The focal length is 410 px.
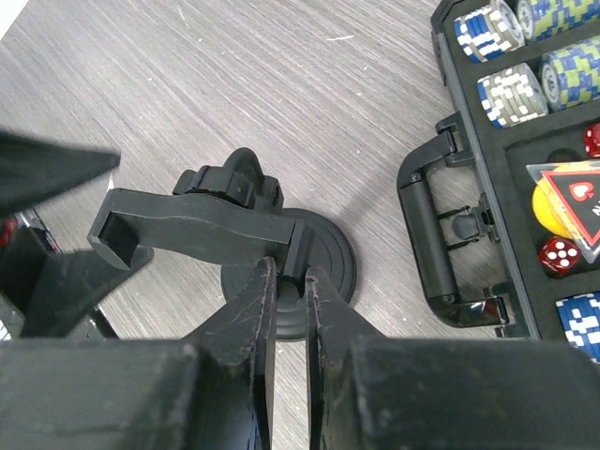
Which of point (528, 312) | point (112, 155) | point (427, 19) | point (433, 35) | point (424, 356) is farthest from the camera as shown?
point (427, 19)

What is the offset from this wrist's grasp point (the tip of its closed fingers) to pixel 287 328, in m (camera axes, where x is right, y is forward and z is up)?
(-0.008, 0.200, -0.072)

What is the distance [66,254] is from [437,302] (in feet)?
0.913

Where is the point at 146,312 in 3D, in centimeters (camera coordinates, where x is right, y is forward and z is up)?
(-15.8, 41.7, -9.0)

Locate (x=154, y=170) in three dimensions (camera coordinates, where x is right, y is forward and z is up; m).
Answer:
(-0.158, 0.439, 0.059)

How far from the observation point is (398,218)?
340mm

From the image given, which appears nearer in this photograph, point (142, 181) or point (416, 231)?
point (416, 231)

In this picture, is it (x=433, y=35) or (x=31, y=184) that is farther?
(x=433, y=35)

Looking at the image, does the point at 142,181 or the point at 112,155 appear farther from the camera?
the point at 142,181

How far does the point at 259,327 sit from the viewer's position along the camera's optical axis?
3.46 inches

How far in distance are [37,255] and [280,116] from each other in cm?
23.6

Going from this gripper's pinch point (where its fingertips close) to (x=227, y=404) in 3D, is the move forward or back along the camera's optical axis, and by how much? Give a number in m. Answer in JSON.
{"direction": "back", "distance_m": 0.097}

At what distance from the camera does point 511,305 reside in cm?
26.1

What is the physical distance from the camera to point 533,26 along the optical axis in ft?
0.876

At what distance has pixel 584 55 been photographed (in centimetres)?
24.6

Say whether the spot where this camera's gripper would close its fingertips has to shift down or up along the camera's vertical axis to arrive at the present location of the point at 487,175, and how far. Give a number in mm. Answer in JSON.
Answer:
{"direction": "up", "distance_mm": 50}

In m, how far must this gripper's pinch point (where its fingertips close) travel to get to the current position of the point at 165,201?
0.060

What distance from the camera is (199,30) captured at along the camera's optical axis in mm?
443

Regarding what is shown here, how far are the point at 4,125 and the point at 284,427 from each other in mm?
529

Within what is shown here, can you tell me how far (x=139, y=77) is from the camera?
1.527 ft

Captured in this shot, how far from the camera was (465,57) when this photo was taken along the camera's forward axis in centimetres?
28.9

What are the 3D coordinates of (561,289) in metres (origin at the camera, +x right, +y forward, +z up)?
(0.161, 0.247, -0.040)

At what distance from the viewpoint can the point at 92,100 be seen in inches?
19.18

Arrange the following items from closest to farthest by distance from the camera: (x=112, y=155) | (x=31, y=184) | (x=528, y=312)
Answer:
(x=31, y=184)
(x=112, y=155)
(x=528, y=312)

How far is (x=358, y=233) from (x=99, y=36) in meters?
0.411

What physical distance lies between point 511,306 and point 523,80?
0.146 meters

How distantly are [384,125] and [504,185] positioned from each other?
12.4cm
